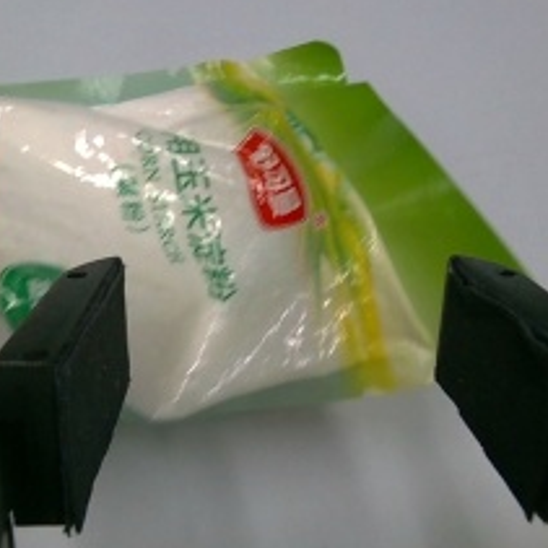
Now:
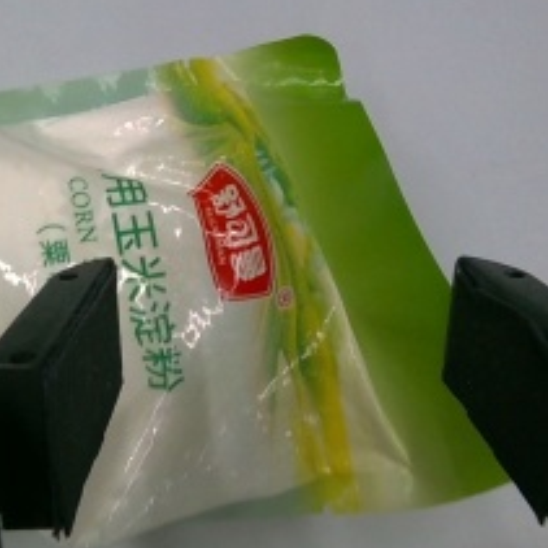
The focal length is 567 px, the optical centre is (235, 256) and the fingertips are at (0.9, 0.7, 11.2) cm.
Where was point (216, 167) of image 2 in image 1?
[252, 132]
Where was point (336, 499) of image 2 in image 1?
[373, 380]
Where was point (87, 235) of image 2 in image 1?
[152, 174]
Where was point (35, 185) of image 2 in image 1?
[109, 136]
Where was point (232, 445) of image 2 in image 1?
[282, 339]
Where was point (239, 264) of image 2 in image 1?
[276, 203]
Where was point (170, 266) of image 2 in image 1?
[219, 204]
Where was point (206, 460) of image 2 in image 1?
[262, 353]
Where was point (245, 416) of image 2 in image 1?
[291, 317]
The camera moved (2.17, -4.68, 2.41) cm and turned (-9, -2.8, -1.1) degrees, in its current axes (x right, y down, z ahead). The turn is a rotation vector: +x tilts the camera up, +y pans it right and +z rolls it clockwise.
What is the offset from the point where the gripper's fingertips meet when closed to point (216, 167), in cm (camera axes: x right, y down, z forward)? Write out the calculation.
Match in image 1: (252, 132)
Lens distortion: small
With the camera's turn undone = (252, 132) rotated by (9, 2.8, 1.1) degrees = (285, 35)
Disparity in y = 35 − 167 = -132 px
Pixels from centre = 35 − 256 = -221 px
Depth = (focal length × move down − pixels from centre × move ahead) ÷ disparity = (567 × (-4.68) − (-221) × 2.41) ÷ (-132) = (-2653.56 − (-532.61)) ÷ (-132) = -2120.95 ÷ (-132) = 16.1 cm
Right of the camera = (x − centre x) × depth ÷ focal length = (216 − 235) × 16.1 ÷ 567 = -0.5 cm
Down from the camera = (y − centre y) × depth ÷ focal length = (167 − 256) × 16.1 ÷ 567 = -2.5 cm
From the fingertips = (right, down, depth) − fingertips = (-0.5, -2.5, 16.1) − (0.9, 0.7, 11.2) = (-1.4, -3.2, 4.9) cm
Between the fingers? no
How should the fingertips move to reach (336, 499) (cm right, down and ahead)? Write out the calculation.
Match in image 1: (373, 380)
Lens distortion: small
With the camera's turn undone = (373, 380) rotated by (9, 2.8, 1.1) degrees = (398, 293)
Disparity in y = 293 − 499 = -206 px
Pixels from centre = 293 − 256 = 37 px
Depth = (focal length × move down − pixels from centre × move ahead) ÷ disparity = (567 × (-4.68) − 37 × 2.41) ÷ (-206) = (-2653.56 − 89.17) ÷ (-206) = -2742.73 ÷ (-206) = 13.3 cm
Right of the camera = (x − centre x) × depth ÷ focal length = (336 − 235) × 13.3 ÷ 567 = 2.4 cm
Down from the camera = (y − centre y) × depth ÷ focal length = (499 − 256) × 13.3 ÷ 567 = 5.7 cm
From the fingertips = (right, down, depth) − fingertips = (2.4, 5.7, 13.3) − (0.9, 0.7, 11.2) = (1.5, 5.0, 2.1) cm
Between the fingers? no
